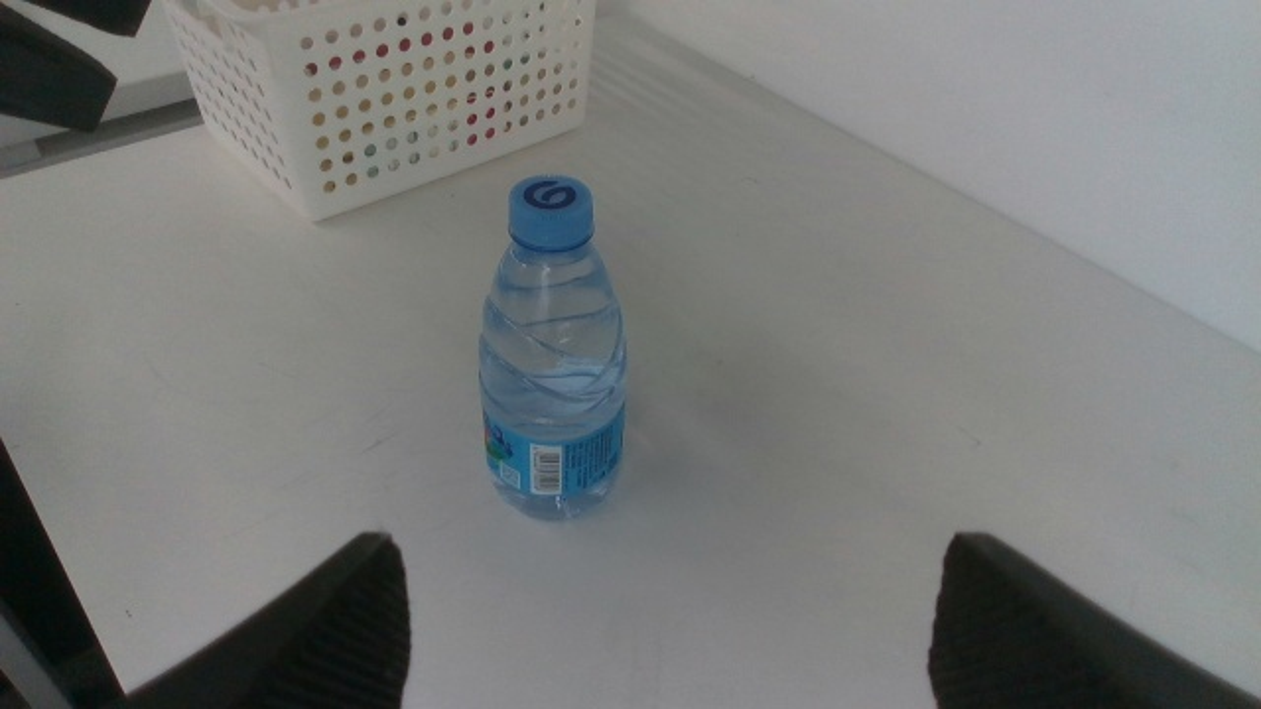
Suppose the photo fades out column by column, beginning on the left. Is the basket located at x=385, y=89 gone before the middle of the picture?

yes

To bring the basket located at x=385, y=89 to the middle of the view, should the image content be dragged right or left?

right

